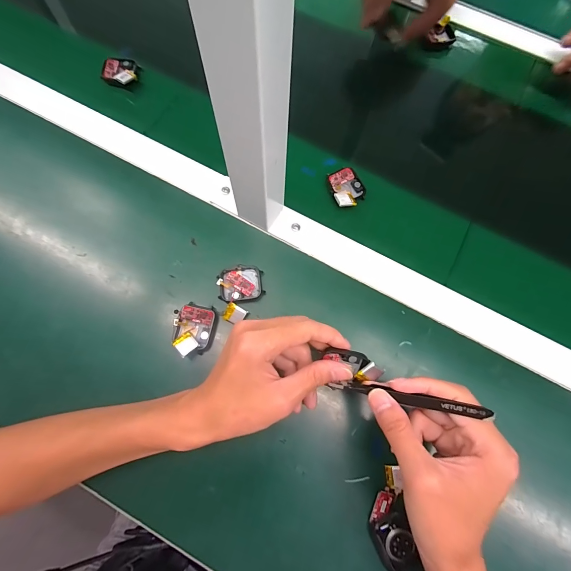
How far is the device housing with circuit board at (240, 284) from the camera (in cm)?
32.1
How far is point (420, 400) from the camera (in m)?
0.236
